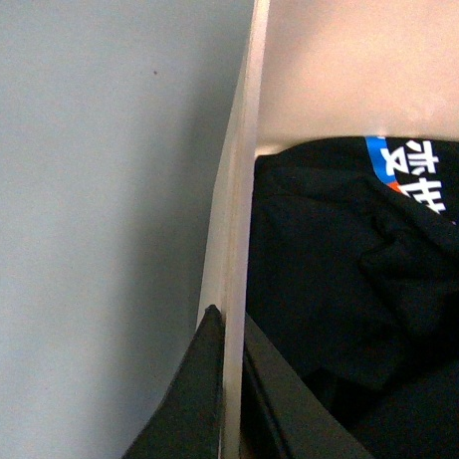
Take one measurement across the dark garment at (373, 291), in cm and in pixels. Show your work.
Actual size ≈ 15.1 cm
Edges: (373, 158), (373, 406)
Apparent size = 406 − 158 = 248 px
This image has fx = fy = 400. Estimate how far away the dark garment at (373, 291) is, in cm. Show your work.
Distance = focal length × actual size / apparent size = 400 × 15.1 / 248 = 24.4 cm
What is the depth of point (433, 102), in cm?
22.0
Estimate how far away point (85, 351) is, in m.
0.271
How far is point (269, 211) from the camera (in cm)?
24.4
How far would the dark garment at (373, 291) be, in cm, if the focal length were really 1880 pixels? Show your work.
Distance = focal length × actual size / apparent size = 1880 × 15.1 / 248 = 114.5 cm
